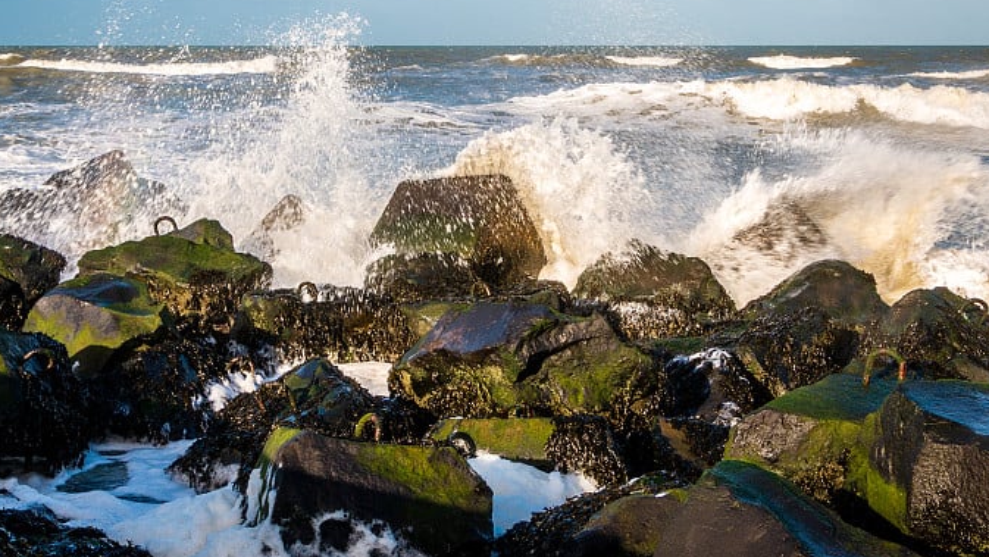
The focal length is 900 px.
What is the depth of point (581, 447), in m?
3.65
